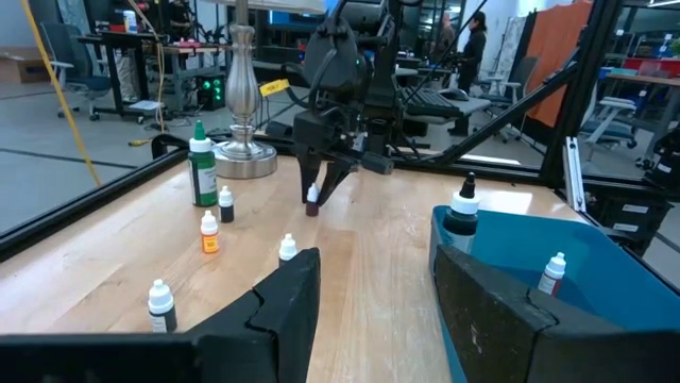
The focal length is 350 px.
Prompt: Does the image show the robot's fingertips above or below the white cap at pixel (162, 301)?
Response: Above.

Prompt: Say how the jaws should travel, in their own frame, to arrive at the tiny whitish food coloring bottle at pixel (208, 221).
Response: 16.1 centimetres left, 10.4 centimetres down, 25.4 centimetres forward.

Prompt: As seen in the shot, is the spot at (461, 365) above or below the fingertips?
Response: Below.

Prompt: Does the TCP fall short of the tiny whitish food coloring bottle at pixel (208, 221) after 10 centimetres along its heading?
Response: Yes.

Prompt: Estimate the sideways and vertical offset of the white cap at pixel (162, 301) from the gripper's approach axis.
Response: 15.5 centimetres left, 11.8 centimetres down.

